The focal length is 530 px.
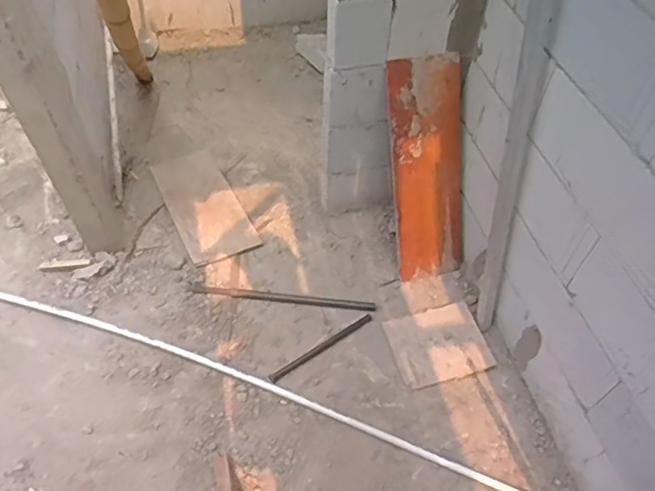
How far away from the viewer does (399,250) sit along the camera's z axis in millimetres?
1715

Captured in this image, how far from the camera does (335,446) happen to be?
1390mm

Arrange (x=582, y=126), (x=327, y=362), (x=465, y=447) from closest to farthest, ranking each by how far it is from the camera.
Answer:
(x=582, y=126) < (x=465, y=447) < (x=327, y=362)

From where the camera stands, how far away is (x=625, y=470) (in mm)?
1148

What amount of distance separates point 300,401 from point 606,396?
0.785 m

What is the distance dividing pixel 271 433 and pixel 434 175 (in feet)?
2.910

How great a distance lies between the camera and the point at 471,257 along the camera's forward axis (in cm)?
171.2

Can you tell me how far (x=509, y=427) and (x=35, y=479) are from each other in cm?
126.1

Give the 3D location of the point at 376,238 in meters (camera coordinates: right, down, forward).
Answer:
(0.171, -0.023, 1.833)

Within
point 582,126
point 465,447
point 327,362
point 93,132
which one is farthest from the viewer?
point 93,132

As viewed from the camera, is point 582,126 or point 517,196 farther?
point 517,196

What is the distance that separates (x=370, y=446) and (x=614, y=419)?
1.986 ft

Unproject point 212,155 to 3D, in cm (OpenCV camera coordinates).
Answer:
(-44.2, -34.3, 207.2)

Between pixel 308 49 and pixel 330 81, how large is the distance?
99.3 cm

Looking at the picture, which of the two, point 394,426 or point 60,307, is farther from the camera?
point 60,307

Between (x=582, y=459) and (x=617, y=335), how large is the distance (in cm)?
39.0

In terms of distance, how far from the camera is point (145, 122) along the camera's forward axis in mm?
2278

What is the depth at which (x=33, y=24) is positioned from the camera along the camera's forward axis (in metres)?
1.343

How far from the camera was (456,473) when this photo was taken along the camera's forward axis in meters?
1.352

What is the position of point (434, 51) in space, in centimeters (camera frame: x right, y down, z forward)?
(30.2, -54.2, 150.1)

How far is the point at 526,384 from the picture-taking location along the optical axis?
1.486 meters

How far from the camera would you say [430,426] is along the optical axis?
144.4 centimetres

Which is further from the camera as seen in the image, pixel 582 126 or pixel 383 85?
pixel 383 85
